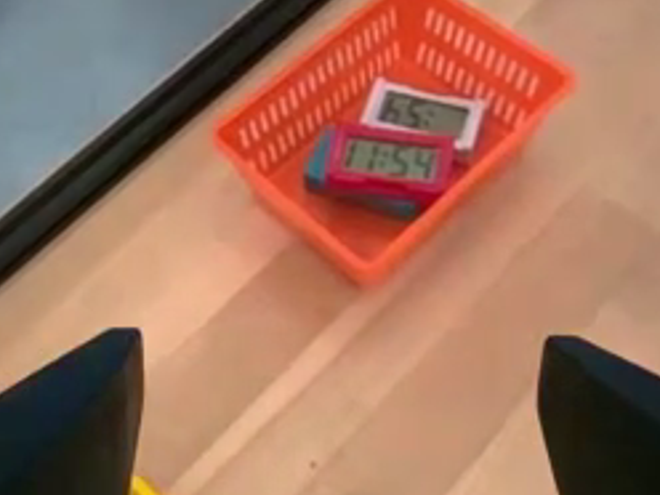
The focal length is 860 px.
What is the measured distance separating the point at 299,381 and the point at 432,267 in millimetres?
91

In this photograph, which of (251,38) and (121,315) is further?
(251,38)

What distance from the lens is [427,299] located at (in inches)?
17.38

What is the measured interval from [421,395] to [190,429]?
11.2 centimetres

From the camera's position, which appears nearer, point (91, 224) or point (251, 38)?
point (91, 224)

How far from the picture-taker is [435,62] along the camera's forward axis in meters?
0.495

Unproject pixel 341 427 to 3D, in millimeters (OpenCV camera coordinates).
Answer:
(4, 84, 411)

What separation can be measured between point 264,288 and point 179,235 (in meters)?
0.057

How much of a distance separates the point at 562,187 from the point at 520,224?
0.033 meters

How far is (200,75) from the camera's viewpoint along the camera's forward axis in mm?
500

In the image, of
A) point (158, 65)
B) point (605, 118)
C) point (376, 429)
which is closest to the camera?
point (376, 429)

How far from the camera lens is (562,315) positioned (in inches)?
17.14

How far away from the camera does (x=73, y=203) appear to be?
1.527 feet

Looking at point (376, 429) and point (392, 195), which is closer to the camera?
point (376, 429)

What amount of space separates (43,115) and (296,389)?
131.6cm

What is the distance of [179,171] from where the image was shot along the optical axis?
48.1 centimetres

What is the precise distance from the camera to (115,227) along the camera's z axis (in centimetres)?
46.5

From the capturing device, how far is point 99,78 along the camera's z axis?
5.326 ft

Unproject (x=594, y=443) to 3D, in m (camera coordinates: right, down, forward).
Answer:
(0.028, 0.021, 0.094)

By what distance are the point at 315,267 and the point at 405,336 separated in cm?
5.9

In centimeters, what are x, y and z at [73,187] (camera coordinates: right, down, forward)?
(-14.3, -3.3, 46.6)

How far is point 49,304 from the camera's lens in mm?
444

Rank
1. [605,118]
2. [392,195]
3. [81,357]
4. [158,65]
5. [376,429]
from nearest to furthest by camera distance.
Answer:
[81,357]
[376,429]
[392,195]
[605,118]
[158,65]
